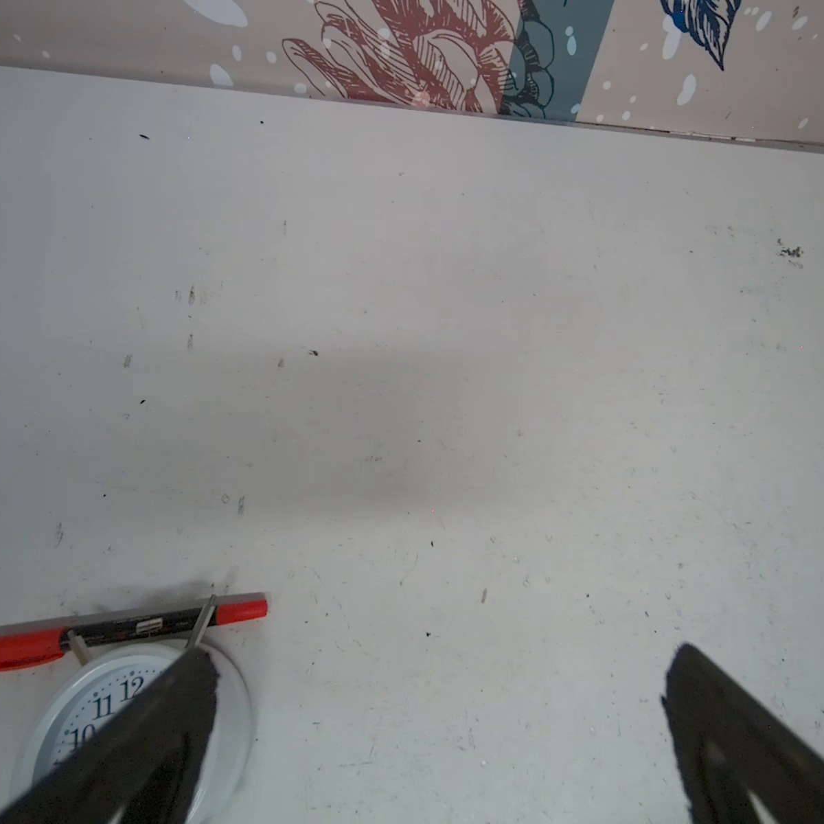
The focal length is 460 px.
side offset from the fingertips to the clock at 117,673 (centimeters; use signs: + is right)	-14.2
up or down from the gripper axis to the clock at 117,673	down
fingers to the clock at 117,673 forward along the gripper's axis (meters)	0.076
